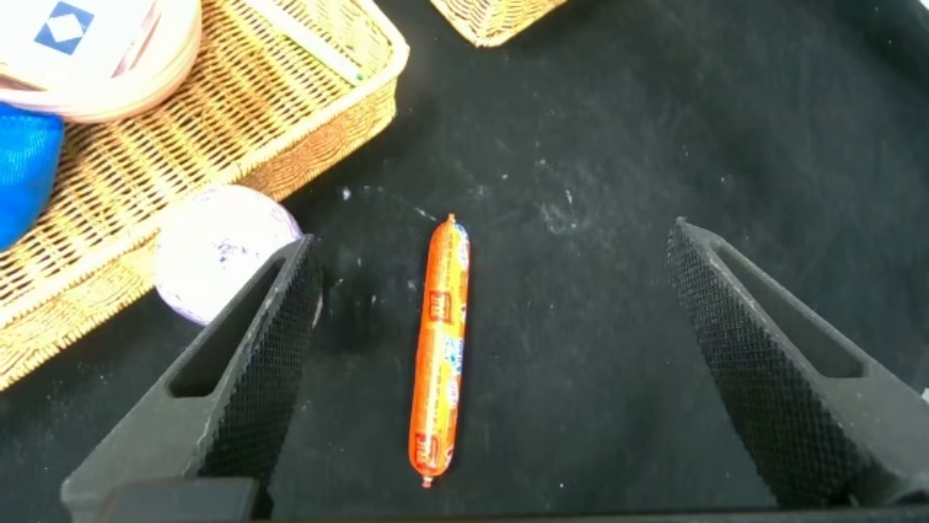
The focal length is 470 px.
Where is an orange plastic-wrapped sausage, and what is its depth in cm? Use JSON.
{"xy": [433, 420], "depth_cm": 28.6}
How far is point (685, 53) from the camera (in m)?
0.46
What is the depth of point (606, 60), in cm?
43.5
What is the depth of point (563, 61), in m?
0.42
